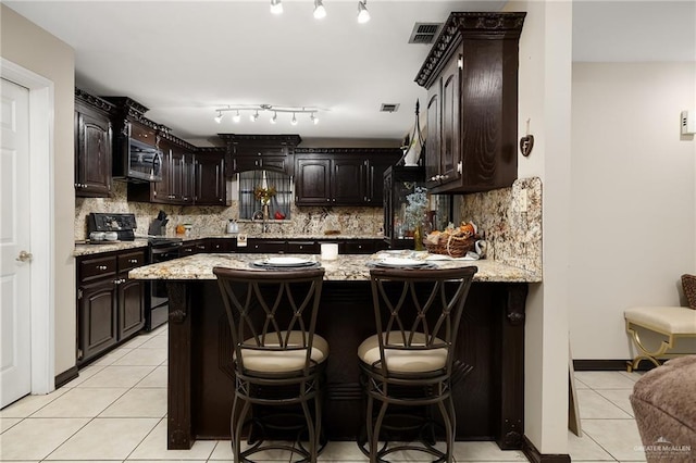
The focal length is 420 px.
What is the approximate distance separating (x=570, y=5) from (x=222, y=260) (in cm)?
221

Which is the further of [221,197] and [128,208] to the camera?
[221,197]

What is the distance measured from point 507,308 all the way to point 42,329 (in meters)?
3.06

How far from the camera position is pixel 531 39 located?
7.10 ft

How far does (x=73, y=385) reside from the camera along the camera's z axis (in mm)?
3113

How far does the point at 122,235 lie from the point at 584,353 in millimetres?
4684

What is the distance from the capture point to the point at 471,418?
2.29 metres

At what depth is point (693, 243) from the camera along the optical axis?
338cm

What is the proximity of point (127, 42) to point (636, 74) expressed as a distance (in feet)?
13.0

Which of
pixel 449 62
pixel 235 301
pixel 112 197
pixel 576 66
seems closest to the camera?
pixel 235 301

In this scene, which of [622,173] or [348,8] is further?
[622,173]

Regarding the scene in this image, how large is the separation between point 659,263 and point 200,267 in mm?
3503

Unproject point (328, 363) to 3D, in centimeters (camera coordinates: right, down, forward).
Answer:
(-10, 72, 230)

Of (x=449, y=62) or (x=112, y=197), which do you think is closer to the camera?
(x=449, y=62)

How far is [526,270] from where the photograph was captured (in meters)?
2.14

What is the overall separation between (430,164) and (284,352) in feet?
6.52

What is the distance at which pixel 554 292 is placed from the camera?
201 centimetres

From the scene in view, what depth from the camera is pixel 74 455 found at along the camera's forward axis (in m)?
2.14

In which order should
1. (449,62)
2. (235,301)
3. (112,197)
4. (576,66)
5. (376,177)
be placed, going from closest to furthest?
(235,301) → (449,62) → (576,66) → (112,197) → (376,177)

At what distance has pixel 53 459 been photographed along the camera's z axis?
6.93ft

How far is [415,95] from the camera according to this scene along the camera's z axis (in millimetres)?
4383

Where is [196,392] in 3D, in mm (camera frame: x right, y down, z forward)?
(-820, 873, 2271)

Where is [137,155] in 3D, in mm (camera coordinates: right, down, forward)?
(-2354, -846, 4703)
